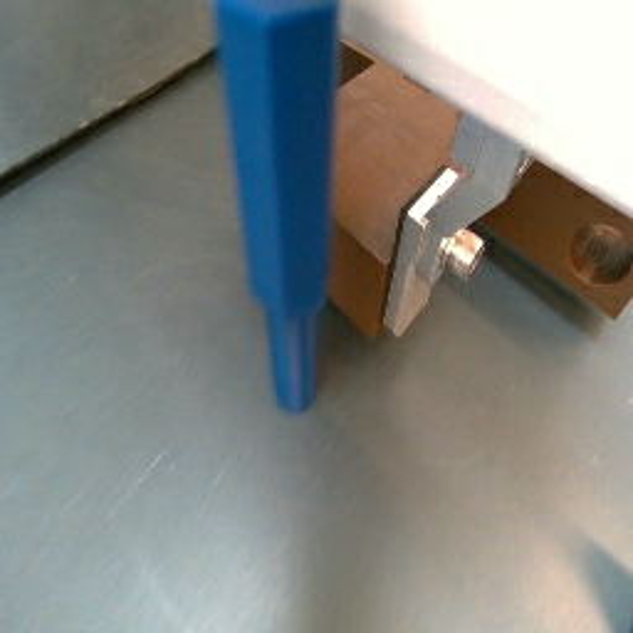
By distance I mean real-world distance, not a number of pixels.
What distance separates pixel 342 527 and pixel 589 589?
0.073 m

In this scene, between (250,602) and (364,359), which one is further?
(364,359)

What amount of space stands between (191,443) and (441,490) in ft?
0.274

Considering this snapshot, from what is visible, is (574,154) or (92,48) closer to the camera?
(574,154)

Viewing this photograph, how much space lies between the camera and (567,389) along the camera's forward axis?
0.143 m

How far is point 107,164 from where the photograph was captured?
20.1 cm

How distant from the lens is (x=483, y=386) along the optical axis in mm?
143

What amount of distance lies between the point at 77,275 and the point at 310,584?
13.4 centimetres

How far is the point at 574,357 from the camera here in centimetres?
14.9

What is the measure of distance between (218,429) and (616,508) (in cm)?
13.1

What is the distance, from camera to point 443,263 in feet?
0.369

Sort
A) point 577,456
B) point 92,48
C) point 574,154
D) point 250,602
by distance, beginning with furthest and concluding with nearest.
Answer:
point 92,48, point 577,456, point 250,602, point 574,154

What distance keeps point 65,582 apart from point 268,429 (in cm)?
6.8

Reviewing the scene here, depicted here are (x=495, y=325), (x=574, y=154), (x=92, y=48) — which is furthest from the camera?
(x=92, y=48)

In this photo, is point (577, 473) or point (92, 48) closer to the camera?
point (577, 473)

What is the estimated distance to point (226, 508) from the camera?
122 mm

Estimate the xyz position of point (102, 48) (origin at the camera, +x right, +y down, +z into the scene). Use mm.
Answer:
(-112, -110, 208)

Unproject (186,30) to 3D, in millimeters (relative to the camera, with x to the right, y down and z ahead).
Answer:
(-75, -132, 234)

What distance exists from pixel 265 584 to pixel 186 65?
22.4 cm

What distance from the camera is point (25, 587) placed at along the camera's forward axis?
11.1 cm

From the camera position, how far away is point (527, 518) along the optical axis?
0.121m

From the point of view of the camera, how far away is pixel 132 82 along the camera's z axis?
8.54 inches

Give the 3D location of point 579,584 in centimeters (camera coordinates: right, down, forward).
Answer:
(8.0, 5.9, 11.3)
